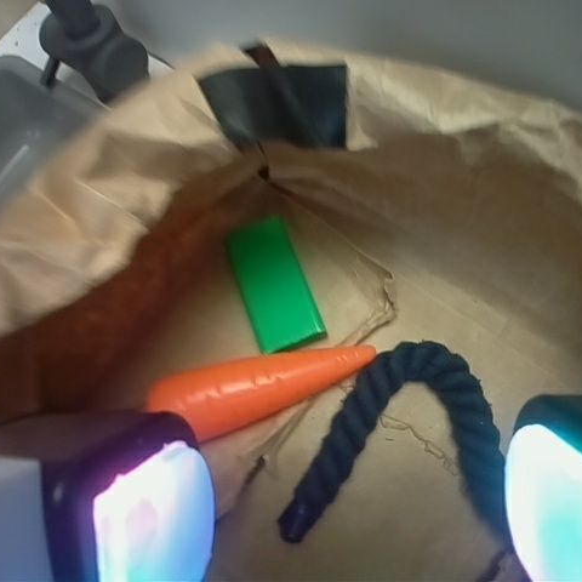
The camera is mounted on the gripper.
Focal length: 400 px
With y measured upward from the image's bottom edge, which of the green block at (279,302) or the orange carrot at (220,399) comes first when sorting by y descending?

The green block

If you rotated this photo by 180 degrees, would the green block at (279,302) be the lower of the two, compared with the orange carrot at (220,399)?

Yes

